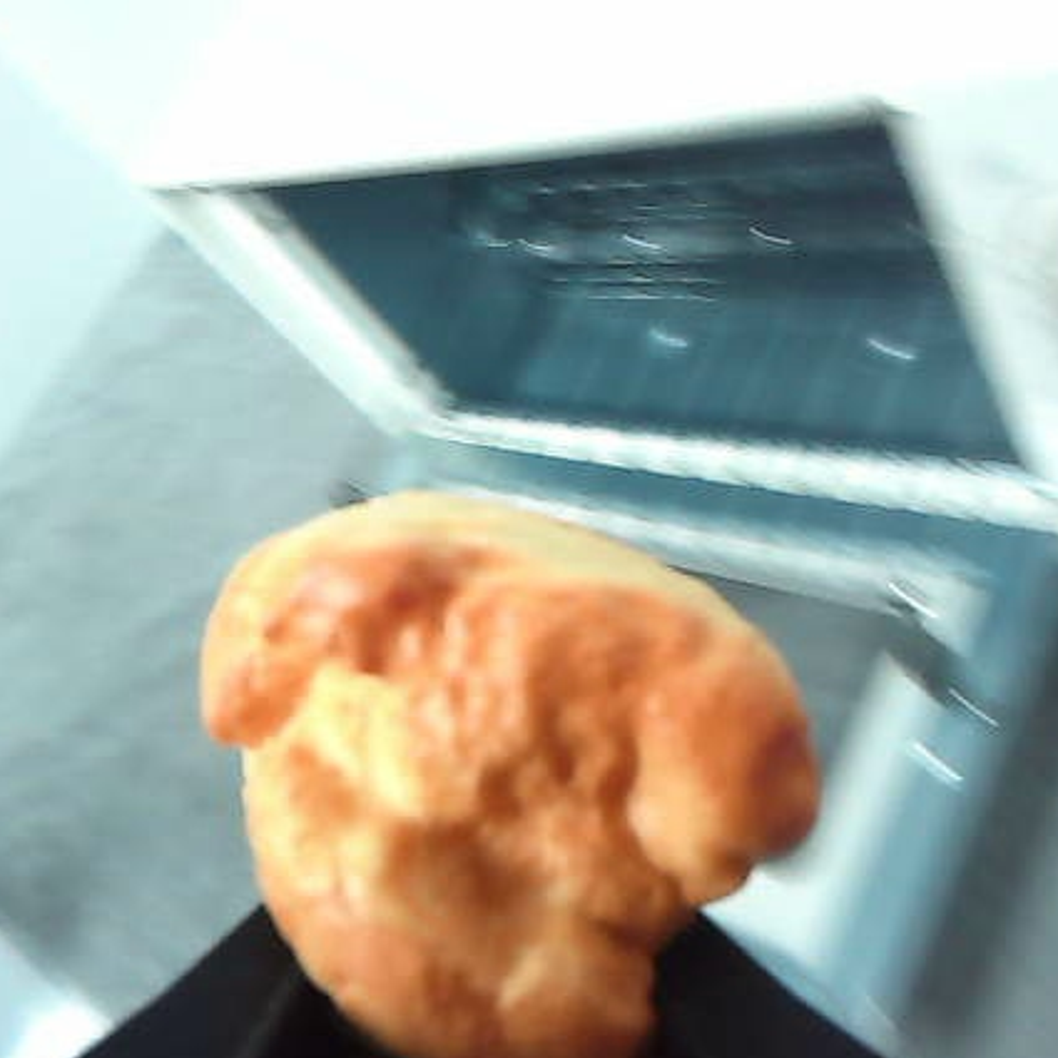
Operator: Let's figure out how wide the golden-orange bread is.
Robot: 44 millimetres
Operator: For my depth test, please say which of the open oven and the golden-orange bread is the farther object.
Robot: the open oven
